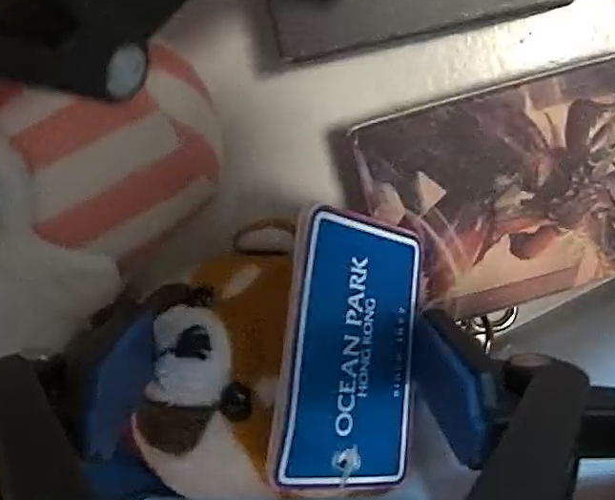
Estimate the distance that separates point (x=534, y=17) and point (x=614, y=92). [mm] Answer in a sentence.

Measured in 3D, the distance from point (x=534, y=17) to point (x=614, y=92) is 34 millimetres.

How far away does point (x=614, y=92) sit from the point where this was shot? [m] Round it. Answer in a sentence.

Point (x=614, y=92) is at a depth of 0.19 metres.

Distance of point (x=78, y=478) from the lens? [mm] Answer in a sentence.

Point (x=78, y=478) sits 69 millimetres from the camera.

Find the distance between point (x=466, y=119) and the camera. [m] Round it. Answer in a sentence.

Relative to the camera, point (x=466, y=119) sits at a depth of 0.19 metres.

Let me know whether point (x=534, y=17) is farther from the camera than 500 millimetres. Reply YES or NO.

NO

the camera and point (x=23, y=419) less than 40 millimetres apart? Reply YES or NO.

NO

